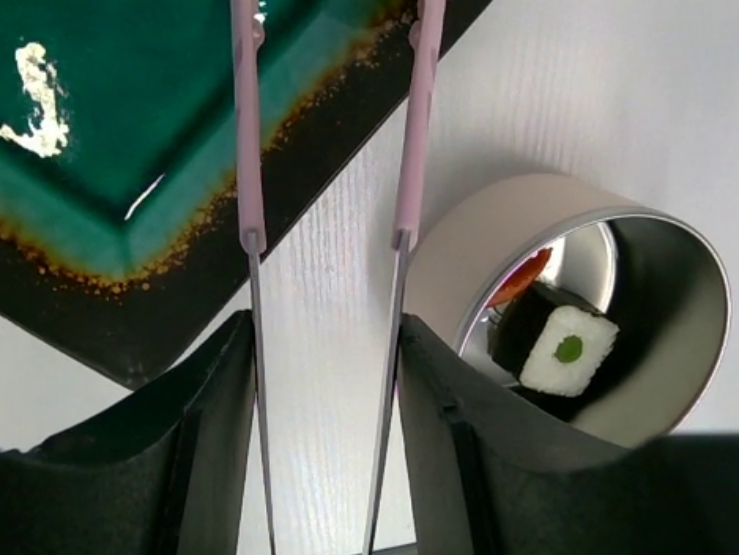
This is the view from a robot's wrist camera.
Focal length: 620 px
Q1. Relative to the gripper, is the dark square teal-lined tray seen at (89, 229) on the left?
A) Yes
B) No
A1. A

Q2. How far is it, along the gripper's heading, from the fingertips to the dark square teal-lined tray?
A) 3.3cm
B) 6.2cm
A2. B

